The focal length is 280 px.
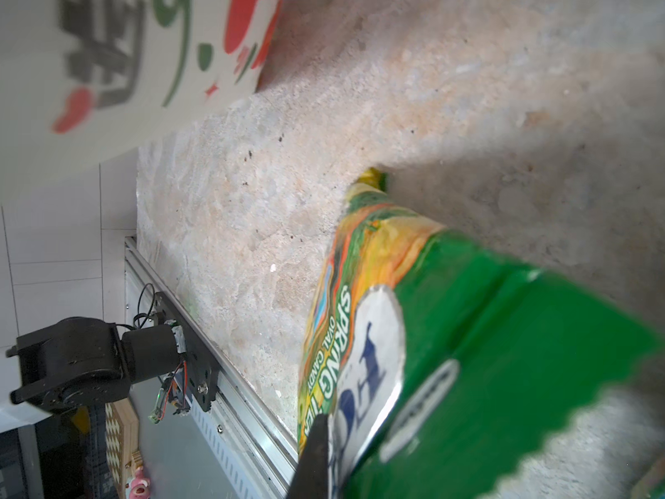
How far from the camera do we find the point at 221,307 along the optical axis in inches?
12.74

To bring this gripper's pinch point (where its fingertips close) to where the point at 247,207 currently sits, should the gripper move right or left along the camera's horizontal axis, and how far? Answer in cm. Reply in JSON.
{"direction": "left", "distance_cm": 8.3}

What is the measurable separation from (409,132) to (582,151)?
0.257 feet

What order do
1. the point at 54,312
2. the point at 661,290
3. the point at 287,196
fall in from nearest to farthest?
1. the point at 661,290
2. the point at 287,196
3. the point at 54,312

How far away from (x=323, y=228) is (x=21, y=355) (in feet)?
1.086

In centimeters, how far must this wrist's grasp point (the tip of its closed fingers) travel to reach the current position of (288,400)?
17.5

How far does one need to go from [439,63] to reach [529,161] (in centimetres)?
6.7

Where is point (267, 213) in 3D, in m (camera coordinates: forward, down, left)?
(0.255, -0.029, 0.059)

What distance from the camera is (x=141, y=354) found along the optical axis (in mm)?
336

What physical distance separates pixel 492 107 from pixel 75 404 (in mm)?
432

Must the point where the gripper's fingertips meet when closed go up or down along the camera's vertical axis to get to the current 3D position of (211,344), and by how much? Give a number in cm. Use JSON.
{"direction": "down", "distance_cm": 5.4}

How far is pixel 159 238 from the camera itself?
0.458 meters

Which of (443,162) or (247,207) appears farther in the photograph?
(247,207)

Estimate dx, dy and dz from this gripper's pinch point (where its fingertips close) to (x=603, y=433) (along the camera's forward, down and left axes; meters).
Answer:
(0.015, 0.012, -0.109)

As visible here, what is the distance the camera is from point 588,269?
110 millimetres

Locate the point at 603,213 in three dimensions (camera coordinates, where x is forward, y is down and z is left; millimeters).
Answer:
(108, -13, -104)

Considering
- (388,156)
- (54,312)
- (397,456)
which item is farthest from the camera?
(54,312)

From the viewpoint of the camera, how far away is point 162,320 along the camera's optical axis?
0.422 m

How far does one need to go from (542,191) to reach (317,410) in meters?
0.127

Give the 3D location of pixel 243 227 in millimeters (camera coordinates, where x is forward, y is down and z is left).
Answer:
(284, -19, 89)

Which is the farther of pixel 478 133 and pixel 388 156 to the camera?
pixel 388 156

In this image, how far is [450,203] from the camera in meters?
0.146

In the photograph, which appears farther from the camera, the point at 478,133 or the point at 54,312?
the point at 54,312

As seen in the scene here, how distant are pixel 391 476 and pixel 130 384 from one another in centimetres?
37.8

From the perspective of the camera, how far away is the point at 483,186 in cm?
13.6

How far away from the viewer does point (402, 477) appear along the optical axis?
62mm

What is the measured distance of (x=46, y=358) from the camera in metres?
0.279
